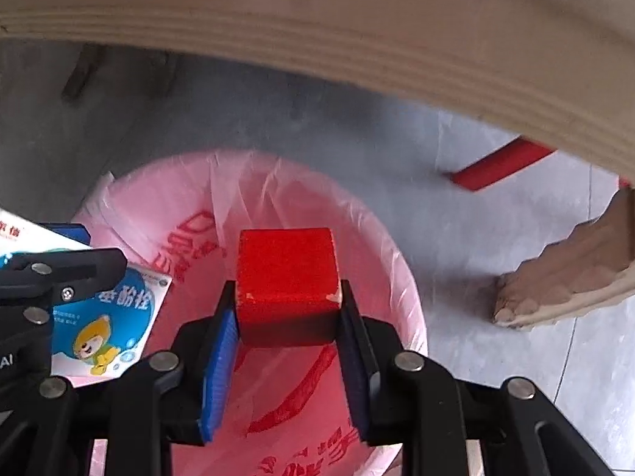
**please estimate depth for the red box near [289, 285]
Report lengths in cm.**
approximately 10 cm

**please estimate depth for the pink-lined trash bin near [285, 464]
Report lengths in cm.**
approximately 23 cm

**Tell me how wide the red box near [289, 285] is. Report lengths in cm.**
approximately 3 cm

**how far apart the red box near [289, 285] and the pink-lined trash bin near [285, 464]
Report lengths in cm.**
approximately 22 cm

